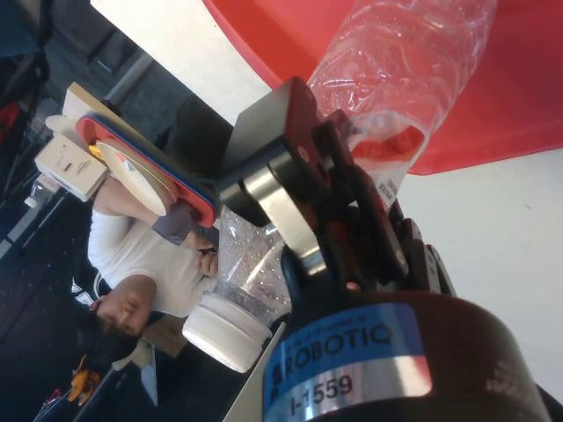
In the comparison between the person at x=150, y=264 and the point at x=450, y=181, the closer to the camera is the point at x=450, y=181.
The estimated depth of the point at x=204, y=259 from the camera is 175 cm.
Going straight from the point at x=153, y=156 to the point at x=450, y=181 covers 88 cm.
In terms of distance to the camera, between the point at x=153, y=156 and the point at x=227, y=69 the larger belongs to the point at x=153, y=156.
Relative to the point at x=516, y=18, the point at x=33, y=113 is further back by 318 cm.
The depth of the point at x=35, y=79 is 299 cm.
